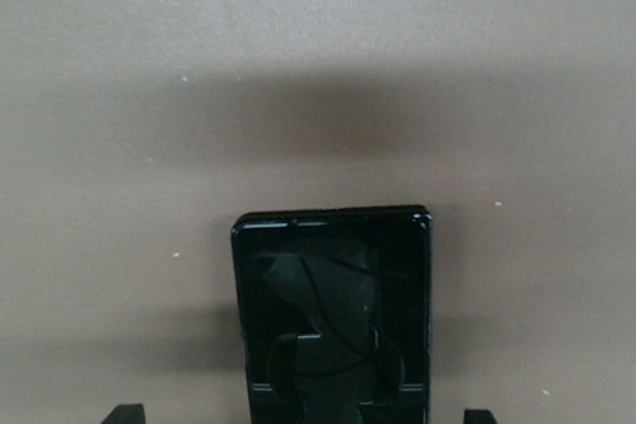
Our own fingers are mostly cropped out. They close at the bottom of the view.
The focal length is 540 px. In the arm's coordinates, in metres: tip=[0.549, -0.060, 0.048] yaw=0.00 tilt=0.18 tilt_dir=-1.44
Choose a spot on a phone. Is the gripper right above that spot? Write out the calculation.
Phone: pixel (335, 378)
Where the gripper would land: (312, 353)
Error right in the image ≈ 0.009 m
Error up in the image ≈ -0.011 m
Image right, in the arm's axes = (cos(yaw), sin(yaw)) = (cos(0.00), sin(0.00)) = (1.000, 0.000)
Image up, in the arm's axes = (-sin(yaw), cos(yaw)) = (0.000, 1.000)
Move = error right × image right + error up × image up = 0.009 × (1.000, 0.000) + (-0.011) × (0.000, 1.000) = (0.009, -0.011) m
Target = tip + move = (0.549, -0.060) + (0.009, -0.011) = (0.558, -0.071) m
Length of the move = √(0.009² + (-0.011)²) = 0.014 m
Lined up (within 0.02 m)? 0.014 < 0.02, so yes
